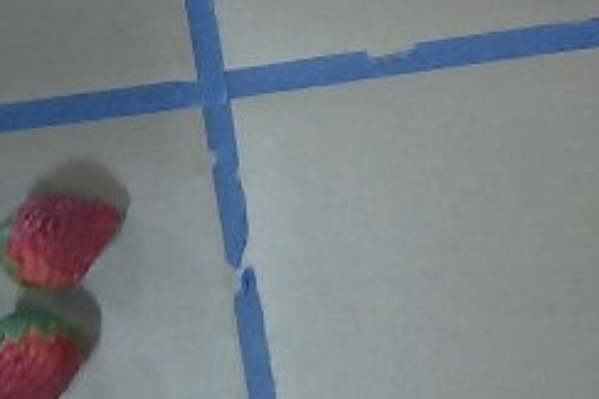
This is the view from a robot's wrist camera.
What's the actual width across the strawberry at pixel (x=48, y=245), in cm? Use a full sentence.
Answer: A gripper closing on the strawberry at pixel (x=48, y=245) needs an opening of about 3.5 cm.
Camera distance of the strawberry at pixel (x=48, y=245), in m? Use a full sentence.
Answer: The distance from the camera to the strawberry at pixel (x=48, y=245) is 0.370 m.
